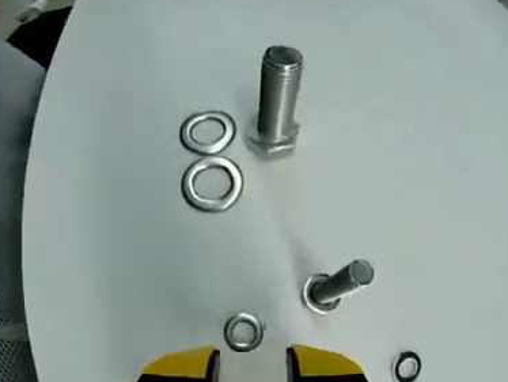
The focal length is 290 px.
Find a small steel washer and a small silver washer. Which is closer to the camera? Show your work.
Small steel washer: pixel (242, 317), depth ≈ 13.6 cm
Small silver washer: pixel (200, 201), depth ≈ 15.8 cm
Compare the depths: 13.6 < 15.8
Closer to the camera: small steel washer
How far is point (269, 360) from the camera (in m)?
0.13
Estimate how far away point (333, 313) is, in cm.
13.5
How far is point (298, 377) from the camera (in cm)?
8.3
